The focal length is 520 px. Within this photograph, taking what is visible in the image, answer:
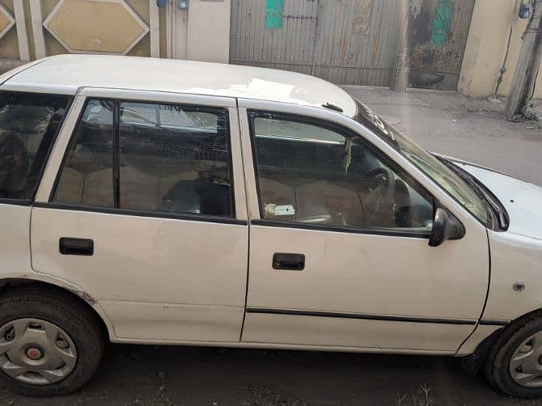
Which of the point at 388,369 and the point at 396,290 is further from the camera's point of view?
the point at 388,369

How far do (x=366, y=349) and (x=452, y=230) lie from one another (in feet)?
2.79

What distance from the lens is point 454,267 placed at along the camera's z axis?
2.74 meters

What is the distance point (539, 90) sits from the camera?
12.1m

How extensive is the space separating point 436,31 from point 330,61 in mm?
2519

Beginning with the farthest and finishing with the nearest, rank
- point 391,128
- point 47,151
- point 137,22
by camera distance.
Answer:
1. point 137,22
2. point 391,128
3. point 47,151

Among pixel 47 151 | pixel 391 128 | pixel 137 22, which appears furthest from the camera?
pixel 137 22

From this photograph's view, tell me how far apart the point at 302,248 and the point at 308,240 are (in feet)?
0.17

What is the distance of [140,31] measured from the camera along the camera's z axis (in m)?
10.5

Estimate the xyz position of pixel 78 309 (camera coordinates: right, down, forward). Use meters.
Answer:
(-1.03, 0.57, 2.74)

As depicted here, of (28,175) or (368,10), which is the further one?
(368,10)

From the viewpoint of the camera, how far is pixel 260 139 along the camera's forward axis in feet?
8.94

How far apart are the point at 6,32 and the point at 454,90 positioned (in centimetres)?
1000

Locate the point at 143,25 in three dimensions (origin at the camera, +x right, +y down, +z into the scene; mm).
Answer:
(-2586, -3603, 10481)

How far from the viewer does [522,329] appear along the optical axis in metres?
2.91

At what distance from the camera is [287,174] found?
9.13ft

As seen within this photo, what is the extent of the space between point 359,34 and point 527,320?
998 centimetres

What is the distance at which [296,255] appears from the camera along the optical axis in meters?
2.66

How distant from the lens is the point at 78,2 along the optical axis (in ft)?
33.5

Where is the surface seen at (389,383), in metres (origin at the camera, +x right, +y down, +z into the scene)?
(0.74, 1.13, 3.23)

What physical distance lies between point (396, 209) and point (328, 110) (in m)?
0.65

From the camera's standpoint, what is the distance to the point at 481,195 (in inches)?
131
